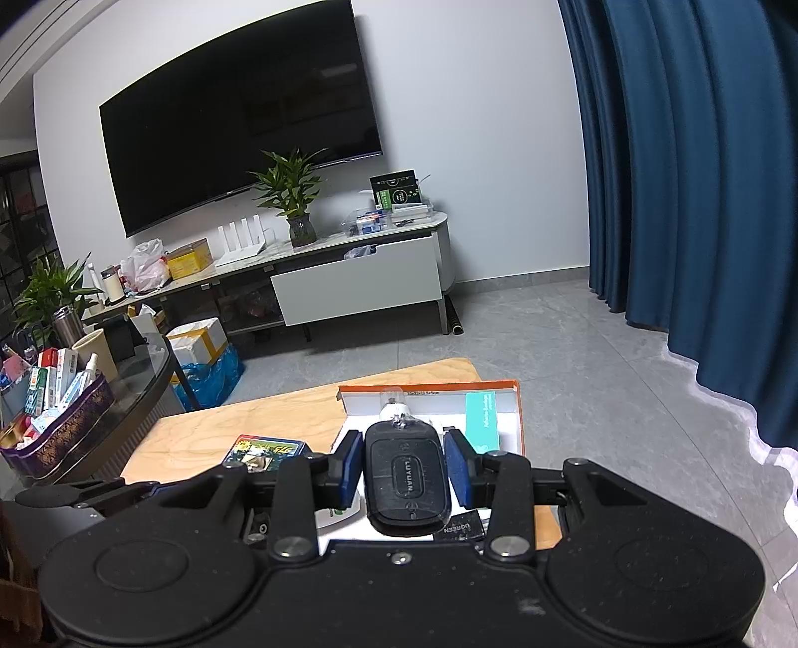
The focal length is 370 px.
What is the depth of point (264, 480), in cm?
8.8
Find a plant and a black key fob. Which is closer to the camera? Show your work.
Plant: at (287, 185), depth ~ 123.9 cm
Black key fob: at (408, 500), depth ~ 10.8 cm
Compare the depths: 10.8 < 123.9
Answer: black key fob
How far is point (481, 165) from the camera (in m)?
1.405
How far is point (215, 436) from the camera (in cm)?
49.0
